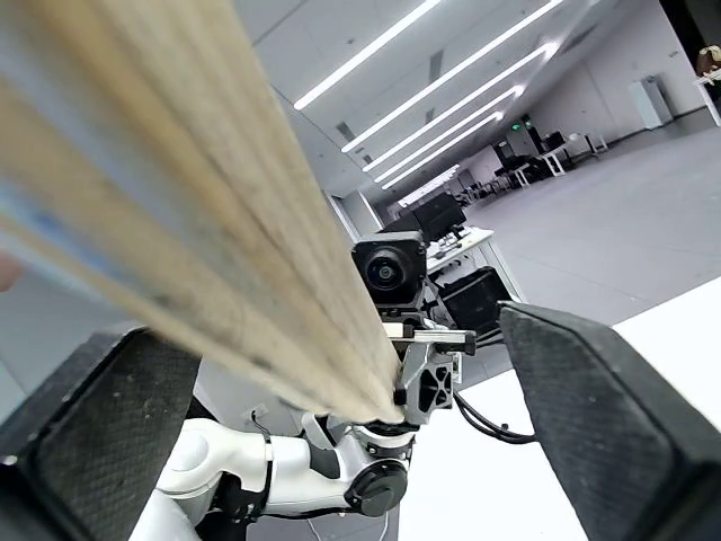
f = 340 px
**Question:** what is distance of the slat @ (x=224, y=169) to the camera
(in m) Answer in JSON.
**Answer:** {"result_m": 0.060}

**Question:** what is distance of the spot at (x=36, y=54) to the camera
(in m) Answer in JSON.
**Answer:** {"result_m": 0.036}

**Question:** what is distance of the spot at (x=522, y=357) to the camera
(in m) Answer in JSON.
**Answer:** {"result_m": 0.085}

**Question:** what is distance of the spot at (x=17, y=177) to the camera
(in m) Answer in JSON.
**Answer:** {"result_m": 0.040}

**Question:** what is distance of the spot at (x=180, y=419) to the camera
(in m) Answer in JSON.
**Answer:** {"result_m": 0.080}

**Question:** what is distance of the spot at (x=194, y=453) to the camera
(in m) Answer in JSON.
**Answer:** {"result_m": 0.307}

